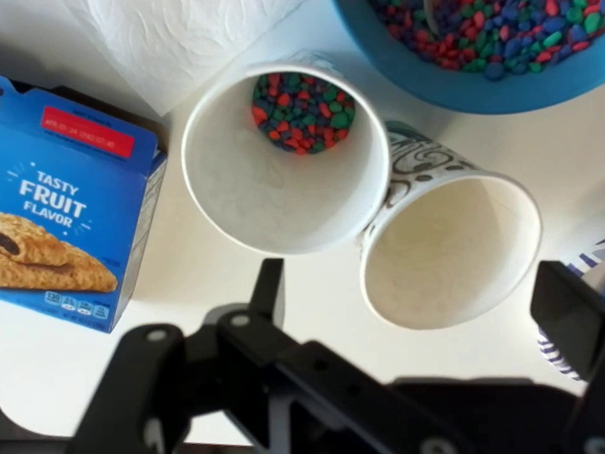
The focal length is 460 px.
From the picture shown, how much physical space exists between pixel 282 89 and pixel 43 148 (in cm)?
14.4

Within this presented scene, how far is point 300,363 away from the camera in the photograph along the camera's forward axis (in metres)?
0.092

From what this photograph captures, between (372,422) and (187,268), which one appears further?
(187,268)

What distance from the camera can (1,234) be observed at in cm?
31.0

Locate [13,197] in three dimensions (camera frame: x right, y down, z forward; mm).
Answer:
(-179, -19, 295)

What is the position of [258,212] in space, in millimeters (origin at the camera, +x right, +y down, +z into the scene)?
(-22, -7, 235)

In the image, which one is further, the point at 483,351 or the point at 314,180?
the point at 483,351

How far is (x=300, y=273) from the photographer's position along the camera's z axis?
0.361 meters

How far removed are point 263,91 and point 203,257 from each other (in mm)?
145

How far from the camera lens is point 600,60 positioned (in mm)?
215

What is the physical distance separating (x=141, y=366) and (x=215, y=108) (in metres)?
0.138

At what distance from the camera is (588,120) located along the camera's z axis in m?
0.285

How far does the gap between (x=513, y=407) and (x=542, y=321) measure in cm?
7.5

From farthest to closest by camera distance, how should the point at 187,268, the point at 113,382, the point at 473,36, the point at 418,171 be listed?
1. the point at 187,268
2. the point at 473,36
3. the point at 418,171
4. the point at 113,382

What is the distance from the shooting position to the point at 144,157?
280mm

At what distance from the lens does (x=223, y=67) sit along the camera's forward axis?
286 millimetres

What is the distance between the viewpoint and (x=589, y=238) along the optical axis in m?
0.327

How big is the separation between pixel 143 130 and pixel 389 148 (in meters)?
0.158

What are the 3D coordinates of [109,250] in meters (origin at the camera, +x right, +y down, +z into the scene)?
(-0.128, 0.016, 0.313)

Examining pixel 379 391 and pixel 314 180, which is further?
pixel 314 180

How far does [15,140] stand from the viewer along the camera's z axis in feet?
0.907

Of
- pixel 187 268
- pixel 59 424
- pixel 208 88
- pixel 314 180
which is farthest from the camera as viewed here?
pixel 59 424

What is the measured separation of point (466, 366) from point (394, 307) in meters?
0.213
